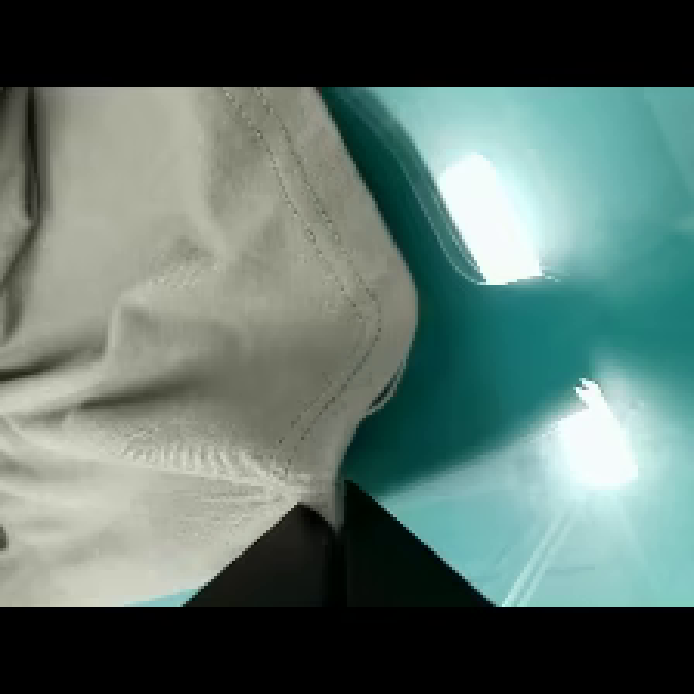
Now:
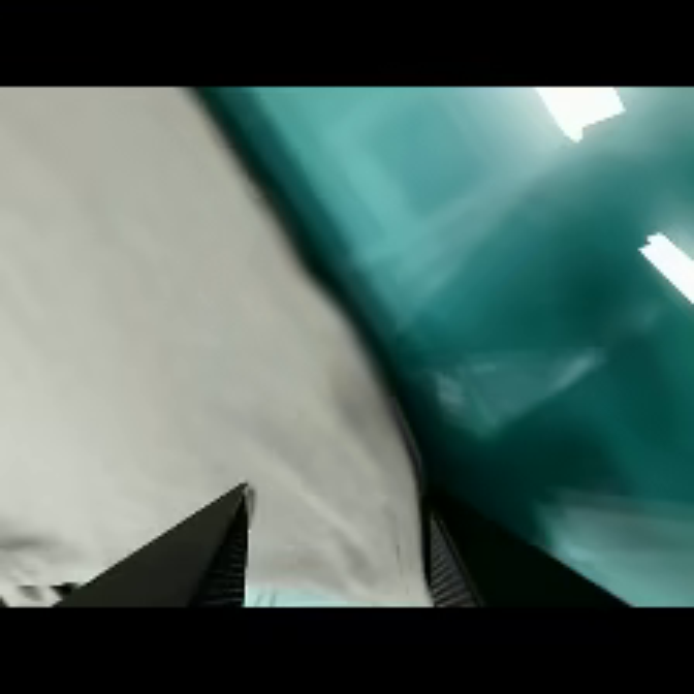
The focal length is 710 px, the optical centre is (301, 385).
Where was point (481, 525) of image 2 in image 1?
on the gripper
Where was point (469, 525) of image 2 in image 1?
on the gripper
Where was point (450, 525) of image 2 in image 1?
on the gripper
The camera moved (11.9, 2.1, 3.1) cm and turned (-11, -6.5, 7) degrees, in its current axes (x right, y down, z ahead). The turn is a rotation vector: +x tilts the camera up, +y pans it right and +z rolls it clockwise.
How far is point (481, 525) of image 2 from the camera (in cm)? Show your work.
Match in image 1: it moves with the camera, so can't triangulate
Depth by eye ≈ 13.5 cm
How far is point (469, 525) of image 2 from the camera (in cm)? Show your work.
Match in image 1: it moves with the camera, so can't triangulate
Depth by eye ≈ 13.6 cm
